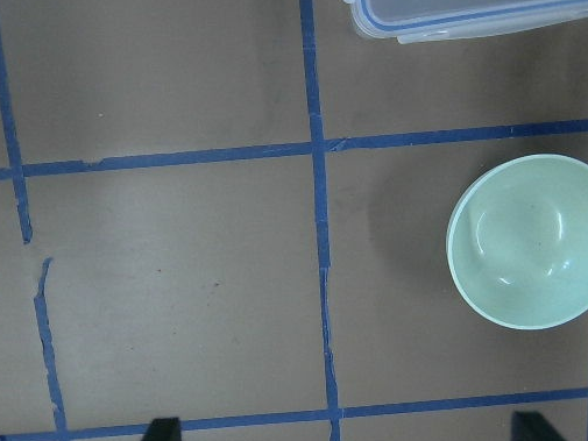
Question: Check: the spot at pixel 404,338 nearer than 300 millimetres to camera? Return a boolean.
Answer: false

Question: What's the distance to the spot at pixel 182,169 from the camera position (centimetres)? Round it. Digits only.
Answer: 44

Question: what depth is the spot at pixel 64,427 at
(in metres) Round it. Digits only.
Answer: 0.49

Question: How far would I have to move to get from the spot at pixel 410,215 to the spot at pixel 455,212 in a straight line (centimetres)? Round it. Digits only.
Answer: 5

